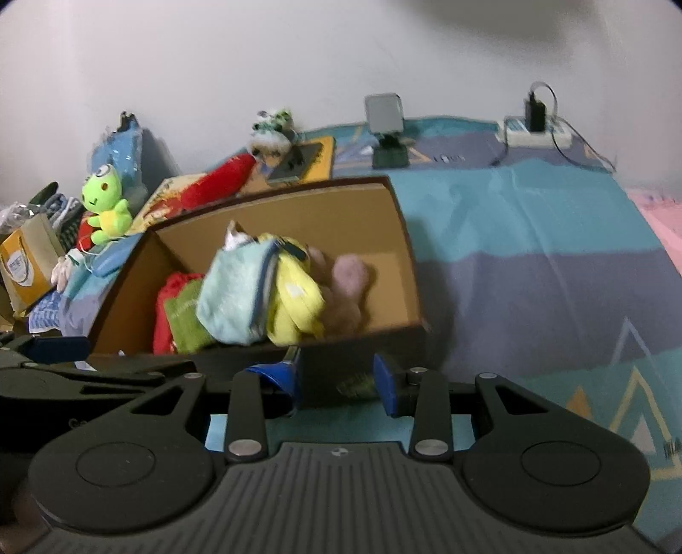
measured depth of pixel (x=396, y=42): 49.8 centimetres
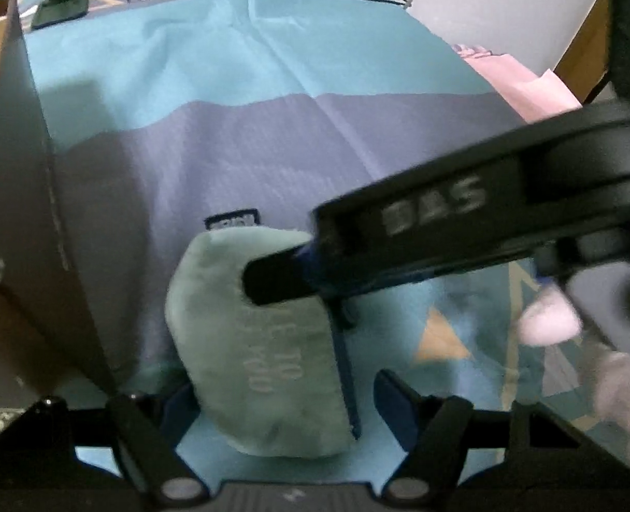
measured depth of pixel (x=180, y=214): 18.9 centimetres
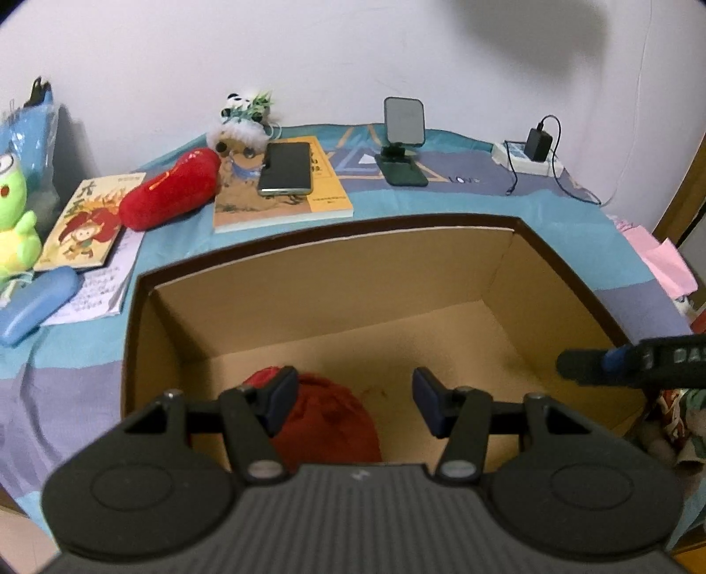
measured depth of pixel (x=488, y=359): 28.9 centimetres
